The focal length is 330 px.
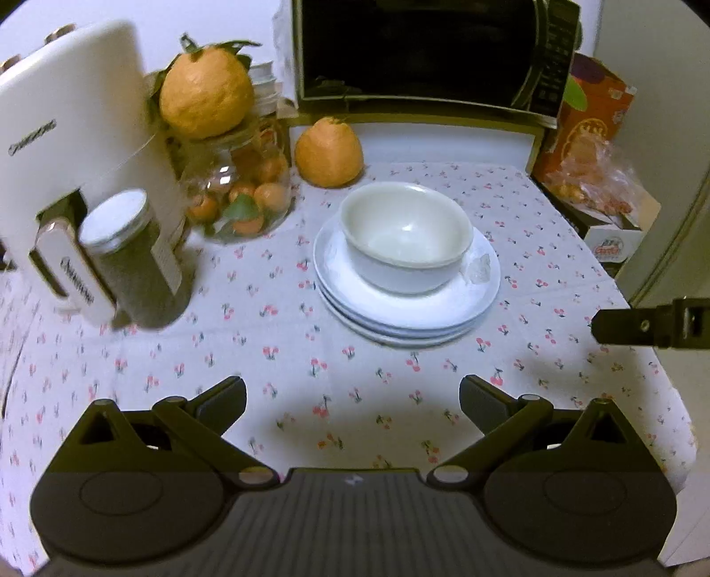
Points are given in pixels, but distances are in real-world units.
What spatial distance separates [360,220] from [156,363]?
0.756 ft

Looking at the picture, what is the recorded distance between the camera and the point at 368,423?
23.7 centimetres

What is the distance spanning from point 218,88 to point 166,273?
17.5cm

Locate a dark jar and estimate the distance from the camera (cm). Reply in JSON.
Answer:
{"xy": [128, 262], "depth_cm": 22.3}

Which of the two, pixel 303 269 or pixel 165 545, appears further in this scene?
pixel 303 269

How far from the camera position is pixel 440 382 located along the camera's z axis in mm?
261

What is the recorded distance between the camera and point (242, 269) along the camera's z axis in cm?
33.6

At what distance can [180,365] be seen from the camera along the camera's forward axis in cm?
26.1

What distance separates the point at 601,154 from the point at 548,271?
0.498 metres

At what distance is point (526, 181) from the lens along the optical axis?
49.3cm

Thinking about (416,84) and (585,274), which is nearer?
(585,274)

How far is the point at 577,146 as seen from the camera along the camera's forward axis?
587 mm

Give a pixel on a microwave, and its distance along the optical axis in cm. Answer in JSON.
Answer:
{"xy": [426, 53], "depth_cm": 34.8}

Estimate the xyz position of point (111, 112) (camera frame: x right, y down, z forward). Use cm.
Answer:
(-21.5, -16.9, 19.8)

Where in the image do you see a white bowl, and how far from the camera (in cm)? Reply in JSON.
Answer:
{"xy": [406, 238], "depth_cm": 31.8}

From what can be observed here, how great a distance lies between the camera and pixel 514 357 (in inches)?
10.86

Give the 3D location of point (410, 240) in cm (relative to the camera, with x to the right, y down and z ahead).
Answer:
(5.7, -6.0, 31.7)

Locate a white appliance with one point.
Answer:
[66,133]

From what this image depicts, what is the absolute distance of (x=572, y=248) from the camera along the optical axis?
383mm

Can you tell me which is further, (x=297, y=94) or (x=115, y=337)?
(x=297, y=94)

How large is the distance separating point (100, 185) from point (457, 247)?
0.328 m
